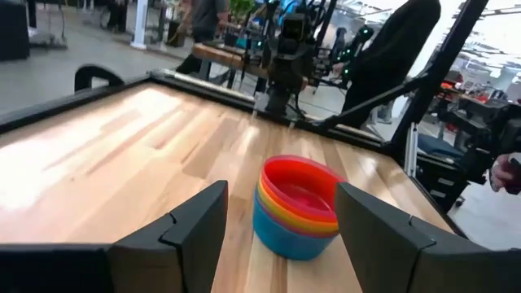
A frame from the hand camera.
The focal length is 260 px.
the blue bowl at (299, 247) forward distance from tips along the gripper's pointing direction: 14 cm
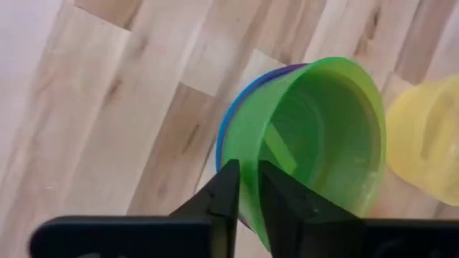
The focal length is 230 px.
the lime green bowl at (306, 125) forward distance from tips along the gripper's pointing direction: 8 cm
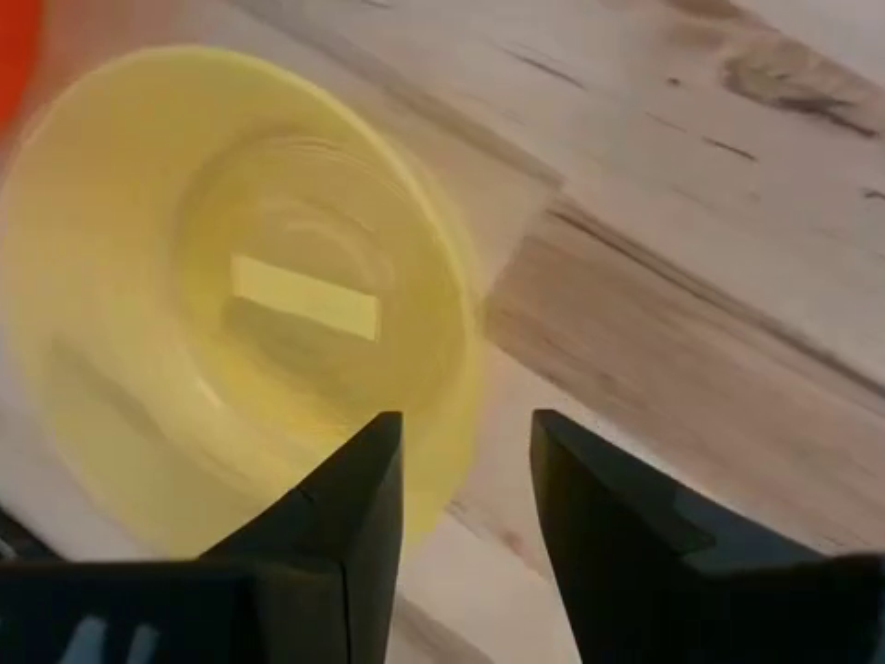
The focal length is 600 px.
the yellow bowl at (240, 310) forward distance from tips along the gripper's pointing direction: 7 cm
